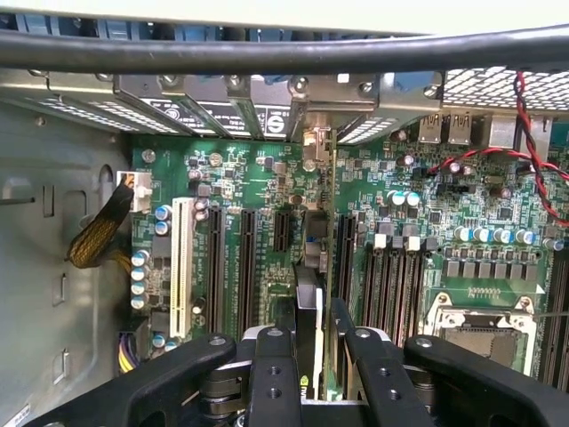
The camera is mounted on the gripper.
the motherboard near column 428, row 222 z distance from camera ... 22.4 centimetres.
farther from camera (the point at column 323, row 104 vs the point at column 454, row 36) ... The point at column 323, row 104.
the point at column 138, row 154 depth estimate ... 21.8 centimetres.
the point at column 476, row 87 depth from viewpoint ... 14.3 centimetres.
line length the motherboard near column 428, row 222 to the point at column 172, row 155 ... 16.8 centimetres.
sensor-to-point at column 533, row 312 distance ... 23.0 centimetres.
